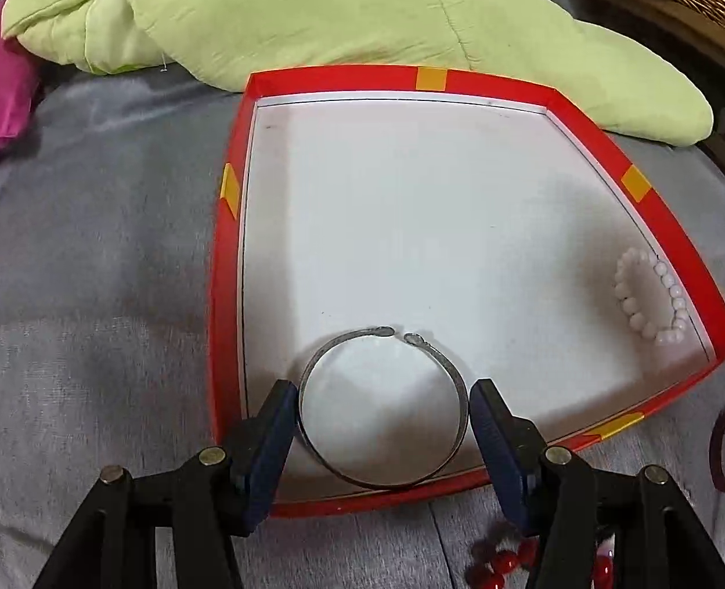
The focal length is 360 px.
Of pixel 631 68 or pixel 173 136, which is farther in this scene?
pixel 631 68

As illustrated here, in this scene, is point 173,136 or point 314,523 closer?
point 314,523

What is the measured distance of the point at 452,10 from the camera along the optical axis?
22.3 cm

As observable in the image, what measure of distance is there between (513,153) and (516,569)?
244 mm

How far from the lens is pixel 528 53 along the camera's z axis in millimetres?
249

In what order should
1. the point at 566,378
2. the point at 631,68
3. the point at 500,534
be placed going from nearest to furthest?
the point at 500,534 < the point at 566,378 < the point at 631,68

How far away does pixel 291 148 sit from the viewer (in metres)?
0.206

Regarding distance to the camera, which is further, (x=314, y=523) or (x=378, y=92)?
(x=378, y=92)

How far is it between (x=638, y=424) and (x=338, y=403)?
0.461 ft

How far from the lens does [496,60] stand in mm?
254

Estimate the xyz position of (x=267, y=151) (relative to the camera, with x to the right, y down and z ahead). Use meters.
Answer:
(-0.060, -0.089, 0.204)

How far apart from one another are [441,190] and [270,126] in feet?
0.415

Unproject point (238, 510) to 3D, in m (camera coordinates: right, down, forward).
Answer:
(-0.027, 0.047, 0.064)

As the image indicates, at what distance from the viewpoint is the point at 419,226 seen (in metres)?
0.174

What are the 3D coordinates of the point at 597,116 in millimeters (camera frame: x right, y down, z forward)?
(240, -186, 275)

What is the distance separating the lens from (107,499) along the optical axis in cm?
5.5

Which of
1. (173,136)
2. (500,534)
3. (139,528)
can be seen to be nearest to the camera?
(139,528)

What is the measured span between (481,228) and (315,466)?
13.8 cm

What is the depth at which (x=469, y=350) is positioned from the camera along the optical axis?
0.140m

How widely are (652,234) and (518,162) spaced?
0.111 meters

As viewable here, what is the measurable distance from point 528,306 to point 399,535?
11.2cm

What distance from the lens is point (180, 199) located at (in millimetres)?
184

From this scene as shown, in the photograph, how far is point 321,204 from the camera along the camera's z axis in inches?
7.08
